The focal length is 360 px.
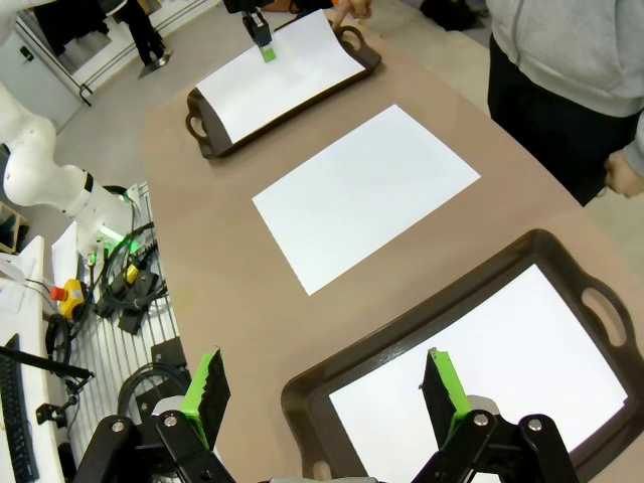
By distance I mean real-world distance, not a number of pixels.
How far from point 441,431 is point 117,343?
0.824 meters

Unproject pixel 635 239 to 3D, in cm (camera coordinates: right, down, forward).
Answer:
(126.7, -4.2, 108.6)

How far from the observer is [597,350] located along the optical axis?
1.078 feet

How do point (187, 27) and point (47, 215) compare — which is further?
point (187, 27)

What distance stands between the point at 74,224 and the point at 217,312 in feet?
2.715

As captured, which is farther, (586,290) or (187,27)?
(187,27)

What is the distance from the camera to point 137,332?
0.723 metres

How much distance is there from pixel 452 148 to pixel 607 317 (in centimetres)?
33.0

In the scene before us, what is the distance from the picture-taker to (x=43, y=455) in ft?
1.922

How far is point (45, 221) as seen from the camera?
254.1 centimetres

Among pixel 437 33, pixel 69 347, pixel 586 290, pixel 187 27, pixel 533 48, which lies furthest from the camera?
pixel 187 27

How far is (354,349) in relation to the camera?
407mm

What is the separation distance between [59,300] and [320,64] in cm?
83.2

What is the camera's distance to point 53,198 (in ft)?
2.083

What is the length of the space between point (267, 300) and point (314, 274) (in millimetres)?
76

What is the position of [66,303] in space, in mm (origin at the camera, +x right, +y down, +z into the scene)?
(-660, 136, 762)

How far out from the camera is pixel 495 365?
1.202ft

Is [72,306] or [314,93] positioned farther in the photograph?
[72,306]

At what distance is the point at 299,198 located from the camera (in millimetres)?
560

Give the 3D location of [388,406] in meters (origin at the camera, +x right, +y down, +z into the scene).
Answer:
(0.074, 0.177, 0.384)

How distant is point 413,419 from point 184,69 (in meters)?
3.212

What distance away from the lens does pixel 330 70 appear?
67.6 centimetres

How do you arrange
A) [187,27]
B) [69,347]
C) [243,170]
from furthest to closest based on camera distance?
[187,27] > [69,347] > [243,170]
